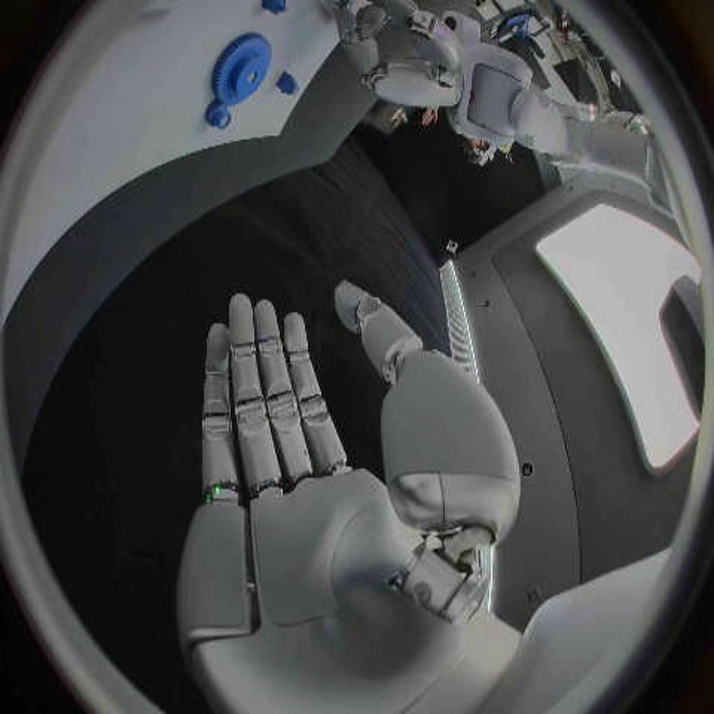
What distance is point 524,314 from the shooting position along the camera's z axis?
135.9 cm

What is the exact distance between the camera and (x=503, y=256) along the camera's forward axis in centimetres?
181.8

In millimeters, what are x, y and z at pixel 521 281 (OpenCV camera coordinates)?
(1657, -585, 1495)

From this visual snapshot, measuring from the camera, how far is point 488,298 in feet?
5.936

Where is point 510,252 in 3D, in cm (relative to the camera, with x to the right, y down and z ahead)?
(180.5, -94.9, 173.5)

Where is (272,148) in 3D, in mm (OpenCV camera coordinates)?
(-137, -292, 263)

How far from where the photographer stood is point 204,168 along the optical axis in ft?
0.534

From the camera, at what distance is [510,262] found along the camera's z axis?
66.54 inches

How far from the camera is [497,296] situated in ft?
5.594

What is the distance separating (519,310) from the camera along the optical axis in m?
1.414

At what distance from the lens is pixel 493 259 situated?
1.954 meters

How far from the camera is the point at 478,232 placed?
7.311 feet
